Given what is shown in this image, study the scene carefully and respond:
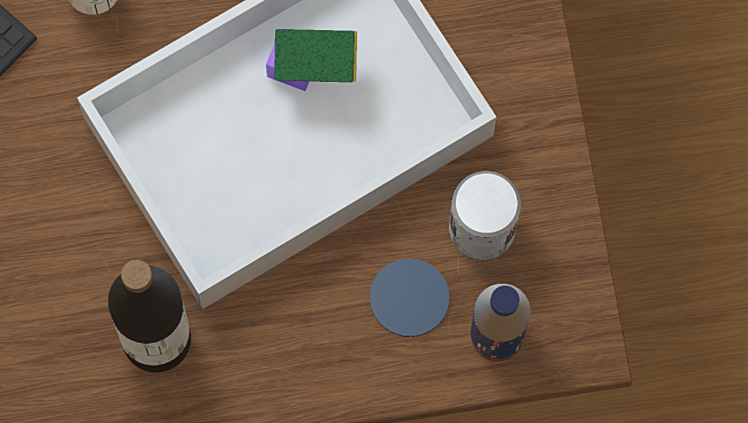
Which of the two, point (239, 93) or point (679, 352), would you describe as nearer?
point (239, 93)

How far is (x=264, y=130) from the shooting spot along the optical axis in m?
3.171

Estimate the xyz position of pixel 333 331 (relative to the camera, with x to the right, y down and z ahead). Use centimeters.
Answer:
(-4.4, 13.3, 311.6)

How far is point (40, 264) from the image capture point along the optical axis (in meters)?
3.133

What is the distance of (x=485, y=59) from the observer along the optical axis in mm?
3198

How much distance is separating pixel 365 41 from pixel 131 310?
0.487 metres

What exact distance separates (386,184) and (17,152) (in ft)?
1.383

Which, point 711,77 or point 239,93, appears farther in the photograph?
point 711,77

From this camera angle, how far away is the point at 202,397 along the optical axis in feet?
10.156

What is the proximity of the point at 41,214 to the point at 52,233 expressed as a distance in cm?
2.5

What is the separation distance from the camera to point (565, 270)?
3135 millimetres

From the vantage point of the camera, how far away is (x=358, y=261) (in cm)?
313.6

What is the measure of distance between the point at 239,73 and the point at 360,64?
0.137 m

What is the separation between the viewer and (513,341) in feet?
9.915

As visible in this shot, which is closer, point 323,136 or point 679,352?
point 323,136

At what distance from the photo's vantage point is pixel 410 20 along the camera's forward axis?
3186mm

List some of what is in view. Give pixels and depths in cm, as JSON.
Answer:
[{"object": "sponge", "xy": [315, 55], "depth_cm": 310.1}]

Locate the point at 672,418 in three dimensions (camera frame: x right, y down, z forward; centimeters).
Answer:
(41.1, 28.5, 389.7)
